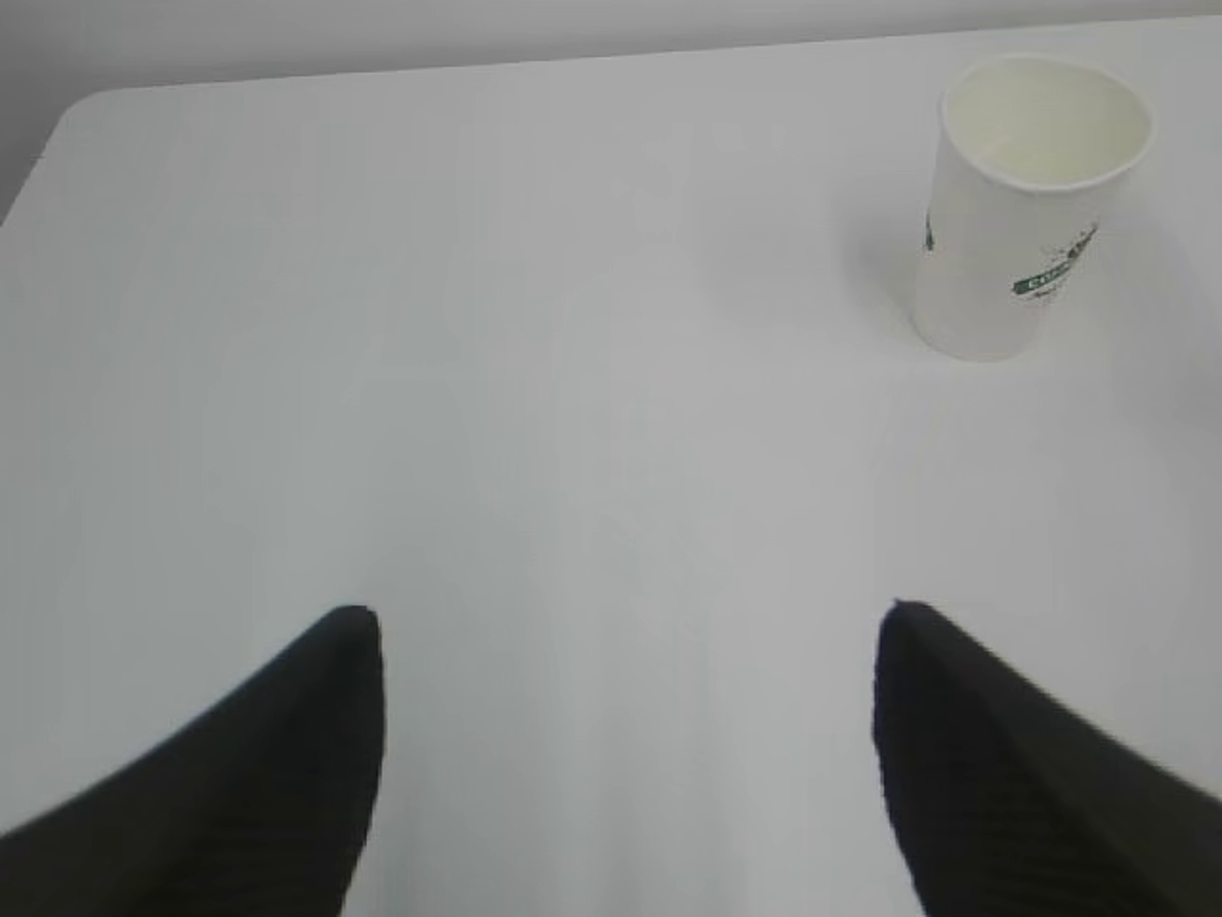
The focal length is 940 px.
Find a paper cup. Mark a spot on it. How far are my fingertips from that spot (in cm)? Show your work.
Where the fingertips would meet: at (633, 705), depth ≈ 12.0 cm
Paper cup: at (1045, 134), depth ≈ 42.1 cm
Forward = object depth - fingertip depth = 42.1 - 12.0 = 30.1 cm
Right of the fingertips ≈ 19.0 cm
Down from the fingertips ≈ -16.5 cm
Total distance = sqrt(forward^2 + right^2 + down^2) = sqrt(30.1^2 + 19.0^2 + (-16.5)^2) = 39.2 cm
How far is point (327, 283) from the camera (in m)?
0.51
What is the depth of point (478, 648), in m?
0.37
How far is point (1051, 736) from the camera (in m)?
0.09
